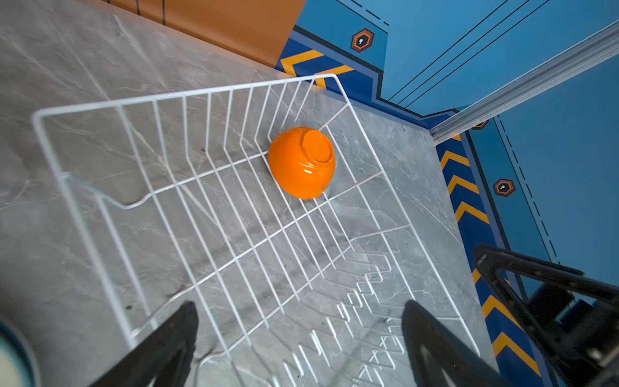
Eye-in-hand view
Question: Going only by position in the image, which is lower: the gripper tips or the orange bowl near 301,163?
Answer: the gripper tips

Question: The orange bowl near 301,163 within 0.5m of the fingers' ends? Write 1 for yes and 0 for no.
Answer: 1

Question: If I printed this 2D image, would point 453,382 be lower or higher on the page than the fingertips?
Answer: lower

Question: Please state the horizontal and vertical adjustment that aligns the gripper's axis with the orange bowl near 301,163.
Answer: right 0.004m; down 0.022m

